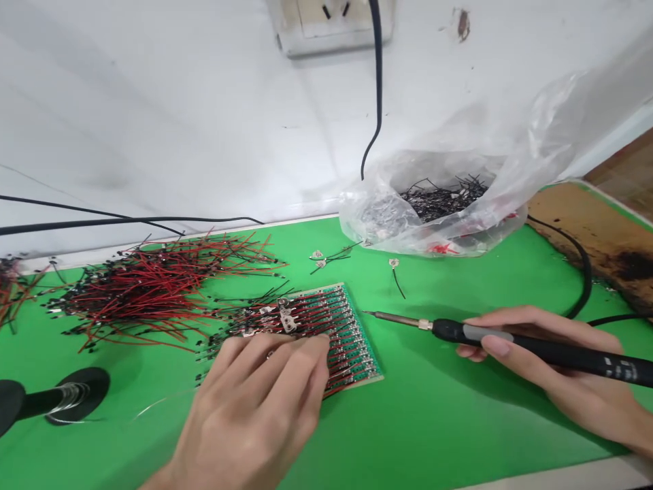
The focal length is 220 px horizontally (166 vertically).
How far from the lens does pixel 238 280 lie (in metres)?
0.286

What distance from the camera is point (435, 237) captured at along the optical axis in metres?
0.247

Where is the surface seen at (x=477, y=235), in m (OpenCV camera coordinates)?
(0.164, -0.014, 0.228)

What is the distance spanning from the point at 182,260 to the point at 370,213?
0.261 metres

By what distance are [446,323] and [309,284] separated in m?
0.157

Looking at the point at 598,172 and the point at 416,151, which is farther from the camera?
the point at 598,172

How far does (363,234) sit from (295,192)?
13.1 centimetres

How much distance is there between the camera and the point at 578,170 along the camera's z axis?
1.100 feet

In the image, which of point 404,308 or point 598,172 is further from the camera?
point 598,172

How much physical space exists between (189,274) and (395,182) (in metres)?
0.336

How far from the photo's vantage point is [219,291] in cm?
28.1

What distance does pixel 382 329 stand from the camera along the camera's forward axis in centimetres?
23.3

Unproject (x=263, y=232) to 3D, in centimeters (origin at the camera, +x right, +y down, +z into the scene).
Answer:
(-9.6, -2.5, 33.8)

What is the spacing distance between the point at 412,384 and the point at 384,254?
18.3cm

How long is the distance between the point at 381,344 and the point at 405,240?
0.154m

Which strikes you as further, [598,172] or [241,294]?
[598,172]

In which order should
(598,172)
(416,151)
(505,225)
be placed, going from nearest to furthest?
(505,225) < (416,151) < (598,172)

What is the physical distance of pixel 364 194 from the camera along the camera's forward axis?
23.7 cm

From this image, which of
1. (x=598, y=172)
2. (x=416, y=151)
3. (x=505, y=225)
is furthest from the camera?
(x=598, y=172)

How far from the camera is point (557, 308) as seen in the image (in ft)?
0.739

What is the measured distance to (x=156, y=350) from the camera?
0.815ft

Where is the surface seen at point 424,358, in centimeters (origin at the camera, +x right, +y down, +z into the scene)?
(10.0, 15.2, 21.3)

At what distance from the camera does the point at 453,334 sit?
168 mm
